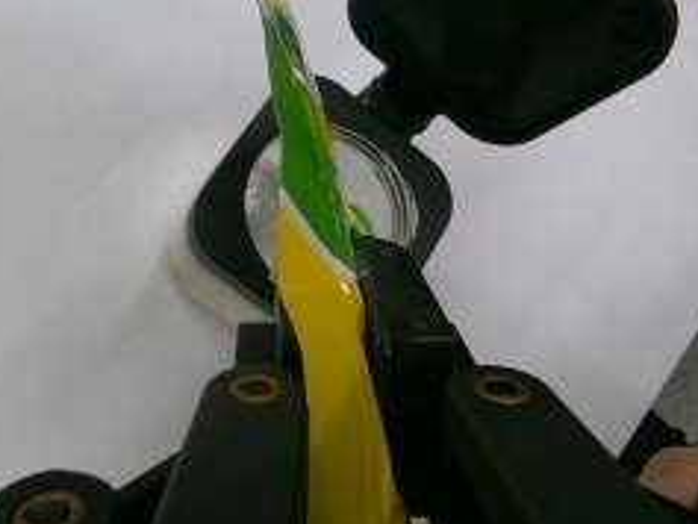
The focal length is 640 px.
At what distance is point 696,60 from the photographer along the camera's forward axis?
39.6 cm

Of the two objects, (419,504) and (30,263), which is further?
(30,263)

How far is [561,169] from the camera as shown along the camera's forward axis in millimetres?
349

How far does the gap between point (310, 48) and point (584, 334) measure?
19.9cm

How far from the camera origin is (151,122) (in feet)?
0.877

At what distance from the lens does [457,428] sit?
73 millimetres

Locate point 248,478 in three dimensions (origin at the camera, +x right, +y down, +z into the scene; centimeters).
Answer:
(-1.0, 2.1, 6.0)

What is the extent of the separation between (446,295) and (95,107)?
181 mm

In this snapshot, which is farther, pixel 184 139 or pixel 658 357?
pixel 658 357

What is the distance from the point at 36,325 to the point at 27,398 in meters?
0.029

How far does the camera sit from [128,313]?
0.254m

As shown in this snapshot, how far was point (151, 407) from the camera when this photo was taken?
253 millimetres

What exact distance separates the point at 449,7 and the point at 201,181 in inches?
5.20

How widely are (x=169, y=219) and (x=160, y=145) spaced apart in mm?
32

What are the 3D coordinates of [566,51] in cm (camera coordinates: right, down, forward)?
(5.7, -5.6, 17.9)

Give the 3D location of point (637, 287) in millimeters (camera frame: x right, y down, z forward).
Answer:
(153, 14, 360)

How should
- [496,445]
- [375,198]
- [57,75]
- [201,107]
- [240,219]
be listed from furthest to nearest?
[201,107], [57,75], [375,198], [240,219], [496,445]

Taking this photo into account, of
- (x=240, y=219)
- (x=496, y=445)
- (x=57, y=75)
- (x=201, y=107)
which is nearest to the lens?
(x=496, y=445)

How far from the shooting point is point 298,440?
67mm

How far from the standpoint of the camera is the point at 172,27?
0.276m

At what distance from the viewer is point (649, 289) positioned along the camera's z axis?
36.3 centimetres

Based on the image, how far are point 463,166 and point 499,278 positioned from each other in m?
0.058

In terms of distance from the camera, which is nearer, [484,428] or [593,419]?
[484,428]
